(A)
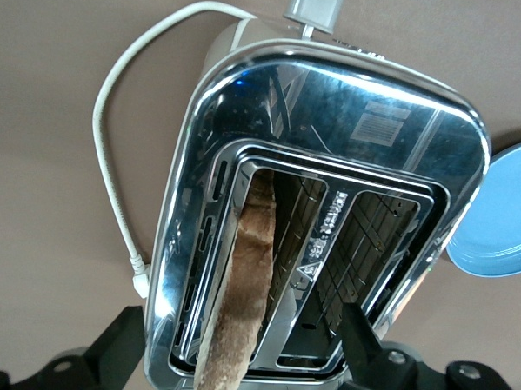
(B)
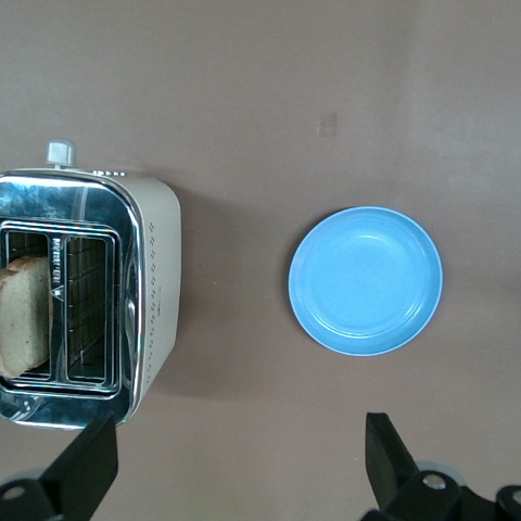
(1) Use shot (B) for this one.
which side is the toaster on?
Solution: left
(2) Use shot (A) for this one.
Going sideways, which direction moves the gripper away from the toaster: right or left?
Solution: left
